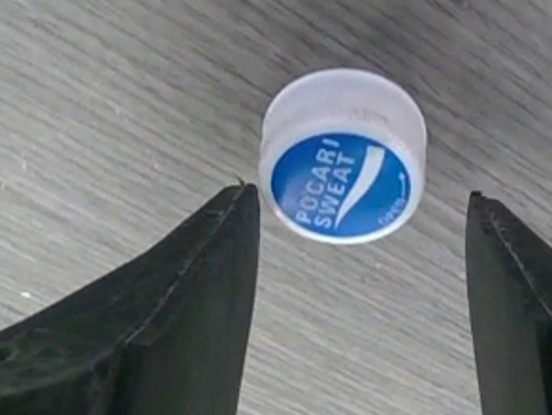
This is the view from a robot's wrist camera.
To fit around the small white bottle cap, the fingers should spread 26mm.
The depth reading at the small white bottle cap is 127mm.
